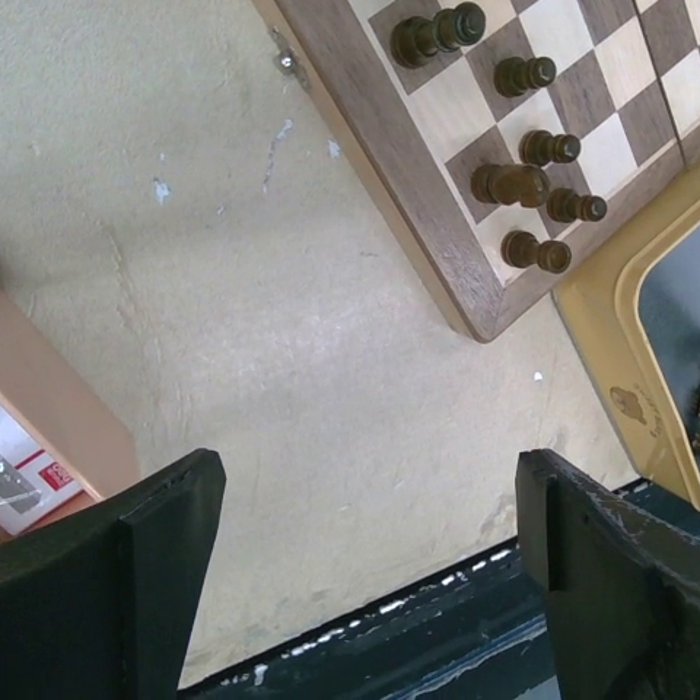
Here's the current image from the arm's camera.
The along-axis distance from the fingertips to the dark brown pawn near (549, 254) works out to 12.3 cm.
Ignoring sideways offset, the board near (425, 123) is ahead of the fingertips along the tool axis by 15.5 cm.
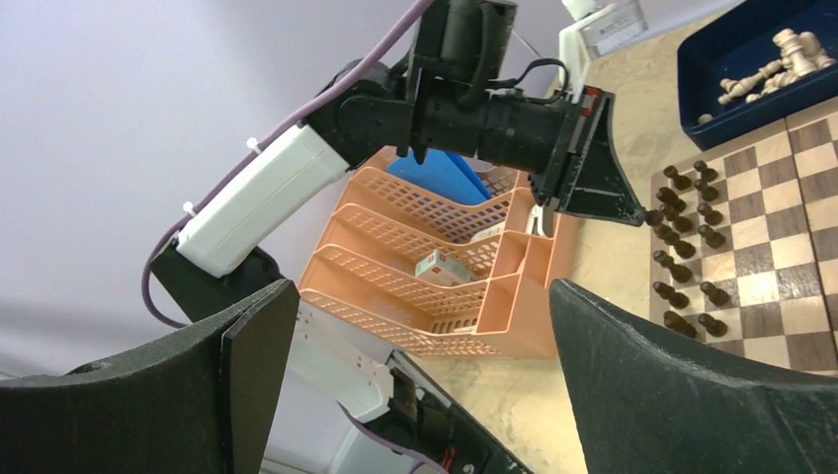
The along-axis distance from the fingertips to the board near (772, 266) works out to 13.7 cm.
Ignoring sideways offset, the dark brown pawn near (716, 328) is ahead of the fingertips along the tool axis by 9.7 cm.
